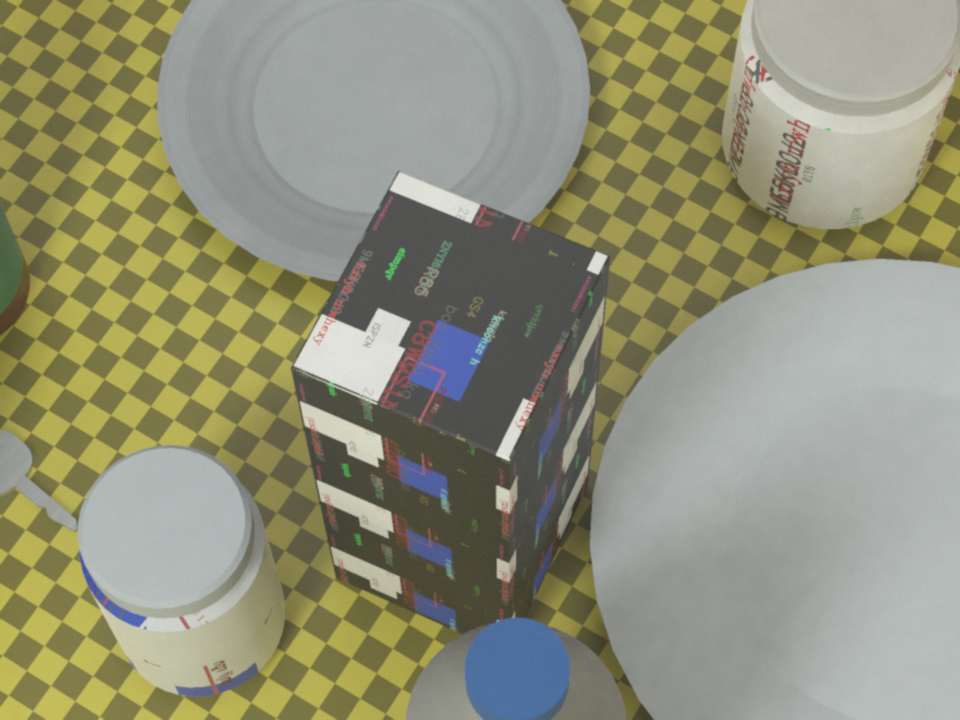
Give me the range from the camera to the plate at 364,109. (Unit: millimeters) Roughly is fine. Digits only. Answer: 936
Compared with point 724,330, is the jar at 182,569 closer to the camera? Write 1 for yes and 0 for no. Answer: 1
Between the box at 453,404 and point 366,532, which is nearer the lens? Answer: box at 453,404
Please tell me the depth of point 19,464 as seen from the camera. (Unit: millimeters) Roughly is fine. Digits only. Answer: 871
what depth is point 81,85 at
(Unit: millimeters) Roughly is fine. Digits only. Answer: 947
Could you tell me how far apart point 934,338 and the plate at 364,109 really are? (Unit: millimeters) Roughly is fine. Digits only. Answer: 260
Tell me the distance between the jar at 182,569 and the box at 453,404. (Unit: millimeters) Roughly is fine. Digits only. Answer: 135
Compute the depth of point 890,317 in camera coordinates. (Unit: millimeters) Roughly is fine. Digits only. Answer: 884
